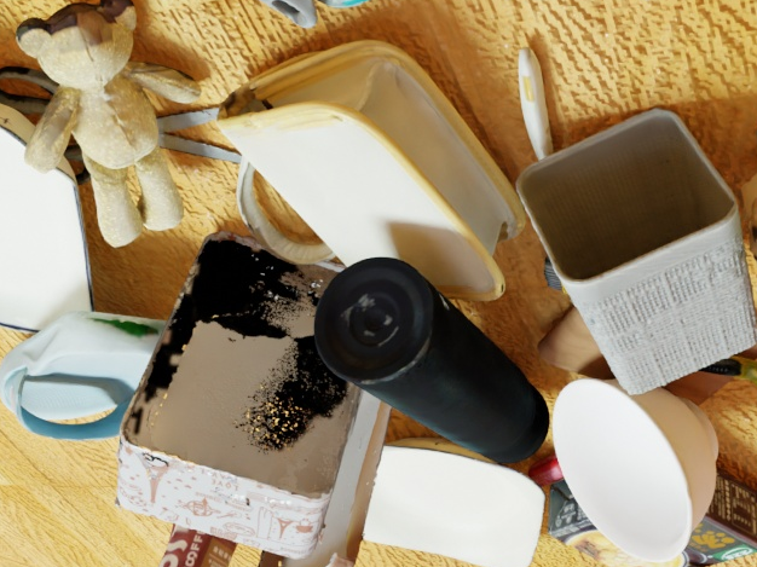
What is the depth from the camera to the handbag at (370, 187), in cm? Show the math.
Edge pixels: (238, 201), (520, 201)
Physical size across the line of sight ≈ 16.2 cm
Size in the image = 520 - 238 = 282 px
Focal length ≈ 1110 px
Distance from the camera = focal length × physical size / size in the image = 1110 × 16.2 / 282 = 63.8 cm
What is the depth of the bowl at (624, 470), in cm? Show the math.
Edge pixels: (656, 388), (656, 561)
Physical size across the line of sight ≈ 10.9 cm
Size in the image = 561 - 388 = 173 px
Distance from the camera = focal length × physical size / size in the image = 1110 × 10.9 / 173 = 69.9 cm
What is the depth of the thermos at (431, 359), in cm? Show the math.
Edge pixels: (323, 291), (548, 422)
Physical size across the line of sight ≈ 15.7 cm
Size in the image = √((548 - 323)² + (422 - 291)²) = 260 px
Distance from the camera = focal length × physical size / size in the image = 1110 × 15.7 / 260 = 67.0 cm
